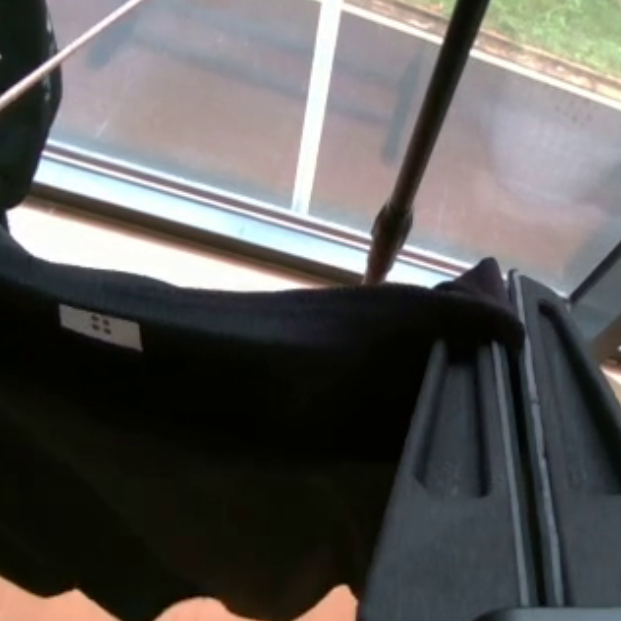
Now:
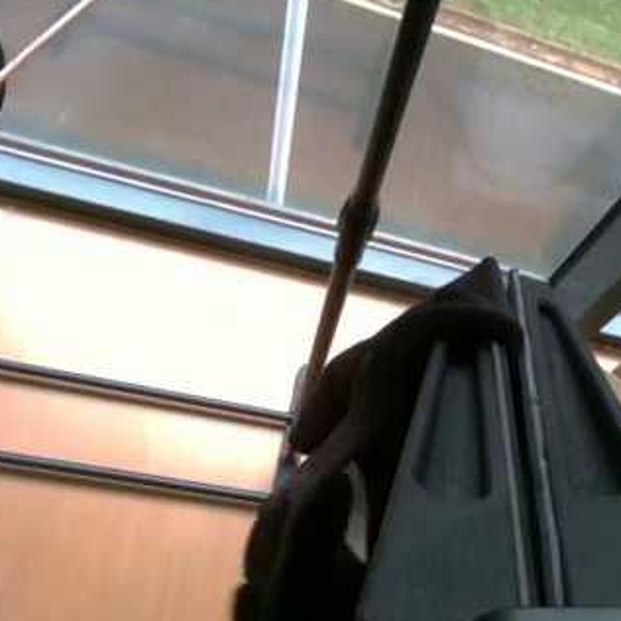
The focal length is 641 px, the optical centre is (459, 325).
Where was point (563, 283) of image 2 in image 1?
[583, 301]
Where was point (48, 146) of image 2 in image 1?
[90, 153]
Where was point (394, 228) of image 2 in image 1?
[420, 243]
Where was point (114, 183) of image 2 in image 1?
[151, 190]
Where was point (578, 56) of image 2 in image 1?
[603, 79]
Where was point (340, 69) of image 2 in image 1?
[371, 86]
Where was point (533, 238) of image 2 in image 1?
[556, 256]
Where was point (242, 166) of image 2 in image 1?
[271, 176]
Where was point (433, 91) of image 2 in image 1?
[460, 109]
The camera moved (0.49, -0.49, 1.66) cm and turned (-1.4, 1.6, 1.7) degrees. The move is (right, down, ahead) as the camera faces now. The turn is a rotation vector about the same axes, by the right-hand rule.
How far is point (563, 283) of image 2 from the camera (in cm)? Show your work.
In image 1: (583, 301)
Lens distortion: small
Corrected for the turn = (583, 301) rotated by (1.4, -1.6, -1.7) degrees = (564, 282)
Disparity in x = 564 - 563 = 1 px, too small to triangulate
Depth by eye ≈ 147.0 cm
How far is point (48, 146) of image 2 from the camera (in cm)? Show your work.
In image 1: (90, 153)
Lens distortion: too large to triangulate
Depth by eye ≈ 134.0 cm
